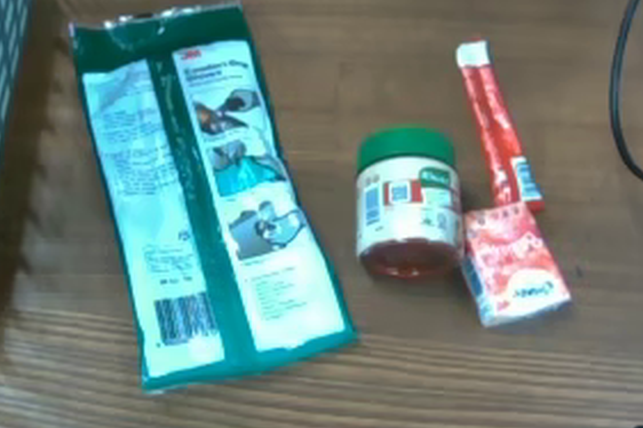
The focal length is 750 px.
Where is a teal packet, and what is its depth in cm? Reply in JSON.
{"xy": [232, 280], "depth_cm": 48.6}
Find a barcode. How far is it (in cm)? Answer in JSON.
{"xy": [186, 316], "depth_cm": 47.3}
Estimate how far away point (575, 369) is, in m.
0.483
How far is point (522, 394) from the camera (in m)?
0.474
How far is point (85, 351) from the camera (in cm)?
47.9
